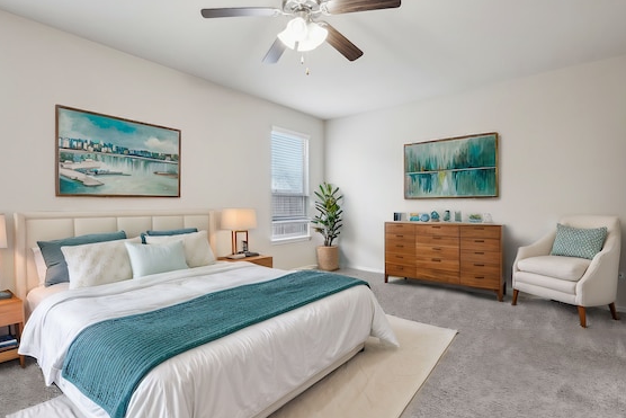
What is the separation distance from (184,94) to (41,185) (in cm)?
179

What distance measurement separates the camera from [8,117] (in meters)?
2.70

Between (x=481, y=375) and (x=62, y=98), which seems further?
(x=62, y=98)

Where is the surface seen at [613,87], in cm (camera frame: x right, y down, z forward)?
(335, -136, 362)

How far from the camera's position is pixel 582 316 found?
3.11 metres

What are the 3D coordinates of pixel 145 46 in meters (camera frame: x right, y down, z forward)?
(-1.68, -1.63, 3.27)

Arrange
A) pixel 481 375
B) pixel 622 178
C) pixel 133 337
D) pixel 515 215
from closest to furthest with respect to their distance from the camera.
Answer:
pixel 133 337 → pixel 481 375 → pixel 622 178 → pixel 515 215

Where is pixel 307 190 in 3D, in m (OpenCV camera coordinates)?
(-0.09, -0.32, 5.82)

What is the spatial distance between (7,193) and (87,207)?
23.1 inches

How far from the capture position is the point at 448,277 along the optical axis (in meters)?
4.35

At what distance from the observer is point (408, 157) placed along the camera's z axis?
203 inches

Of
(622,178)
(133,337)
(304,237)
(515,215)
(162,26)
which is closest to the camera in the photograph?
(133,337)

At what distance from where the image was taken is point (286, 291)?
236 centimetres

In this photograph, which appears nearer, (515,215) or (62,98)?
(62,98)

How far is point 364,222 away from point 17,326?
4.58 metres

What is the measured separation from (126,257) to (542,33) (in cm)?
429

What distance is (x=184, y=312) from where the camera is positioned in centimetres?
192

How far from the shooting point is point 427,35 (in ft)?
10.0

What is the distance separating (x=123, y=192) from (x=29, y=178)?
29.8 inches

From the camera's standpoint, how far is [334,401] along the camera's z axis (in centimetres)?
198

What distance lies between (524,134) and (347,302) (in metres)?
3.52

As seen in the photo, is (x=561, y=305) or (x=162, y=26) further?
(x=561, y=305)

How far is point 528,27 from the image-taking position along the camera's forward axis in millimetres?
2936
